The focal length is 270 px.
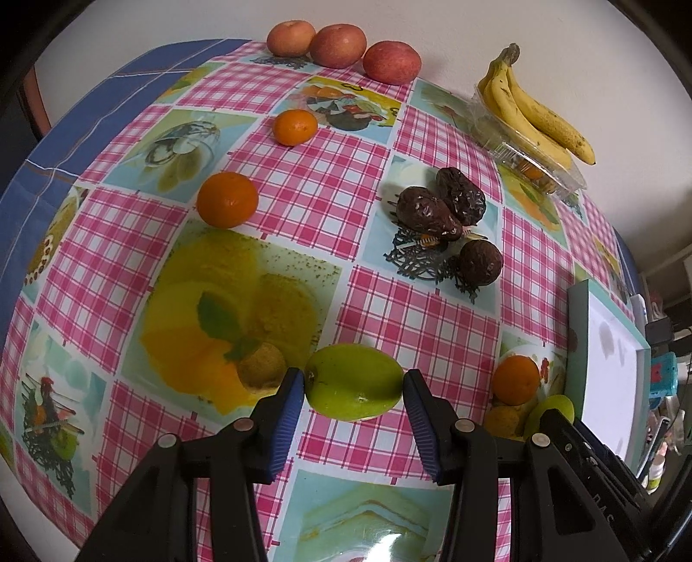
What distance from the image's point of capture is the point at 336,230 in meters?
0.175

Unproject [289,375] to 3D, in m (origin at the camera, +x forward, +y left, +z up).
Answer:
(0.105, 0.025, -0.029)

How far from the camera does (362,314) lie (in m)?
0.162

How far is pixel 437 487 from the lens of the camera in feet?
0.449

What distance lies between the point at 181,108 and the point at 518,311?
0.386 meters

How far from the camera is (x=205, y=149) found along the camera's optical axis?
0.171 meters

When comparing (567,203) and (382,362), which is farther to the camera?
(567,203)

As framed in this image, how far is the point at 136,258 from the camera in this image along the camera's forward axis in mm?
135

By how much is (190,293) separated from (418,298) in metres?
0.146

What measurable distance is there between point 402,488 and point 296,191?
0.212m

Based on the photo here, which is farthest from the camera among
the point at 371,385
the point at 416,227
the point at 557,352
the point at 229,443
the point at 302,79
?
the point at 302,79

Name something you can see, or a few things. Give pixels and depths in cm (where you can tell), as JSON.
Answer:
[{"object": "tray", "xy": [580, 354]}, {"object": "clear plastic box", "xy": [536, 167]}, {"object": "green fruit", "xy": [354, 387], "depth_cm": 10.9}]

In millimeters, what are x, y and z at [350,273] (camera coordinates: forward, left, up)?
(167, 0, 19)

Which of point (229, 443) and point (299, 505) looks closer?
point (229, 443)

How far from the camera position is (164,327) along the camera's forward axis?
0.425 ft

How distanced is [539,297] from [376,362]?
0.642 feet

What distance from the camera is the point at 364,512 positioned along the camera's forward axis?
4.86 inches

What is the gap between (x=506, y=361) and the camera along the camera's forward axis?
16.1 centimetres
